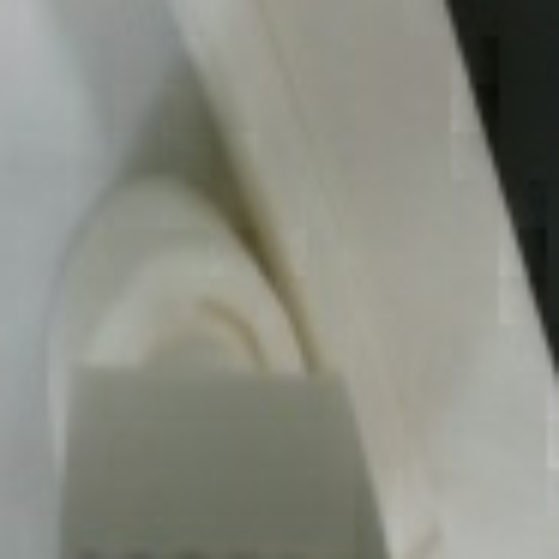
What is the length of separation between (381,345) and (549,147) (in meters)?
0.050

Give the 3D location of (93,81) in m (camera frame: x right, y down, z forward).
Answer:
(-0.027, -0.016, 0.137)

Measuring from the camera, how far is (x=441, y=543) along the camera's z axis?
137 mm

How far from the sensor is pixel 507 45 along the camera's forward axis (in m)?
0.158

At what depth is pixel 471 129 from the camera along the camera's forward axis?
0.417ft

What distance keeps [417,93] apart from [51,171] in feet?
0.174

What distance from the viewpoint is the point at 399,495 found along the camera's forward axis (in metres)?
0.133

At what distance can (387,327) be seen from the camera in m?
0.129

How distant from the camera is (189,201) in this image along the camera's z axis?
0.138m

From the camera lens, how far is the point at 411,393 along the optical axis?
5.16 inches

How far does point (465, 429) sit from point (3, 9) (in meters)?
0.073

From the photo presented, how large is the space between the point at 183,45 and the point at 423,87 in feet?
0.121

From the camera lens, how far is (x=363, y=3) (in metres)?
0.120

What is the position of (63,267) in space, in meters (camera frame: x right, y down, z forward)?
(-0.032, -0.001, 0.139)

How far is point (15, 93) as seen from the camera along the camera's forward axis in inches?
5.26

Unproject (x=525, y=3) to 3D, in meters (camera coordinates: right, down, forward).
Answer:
(0.039, -0.025, 0.158)
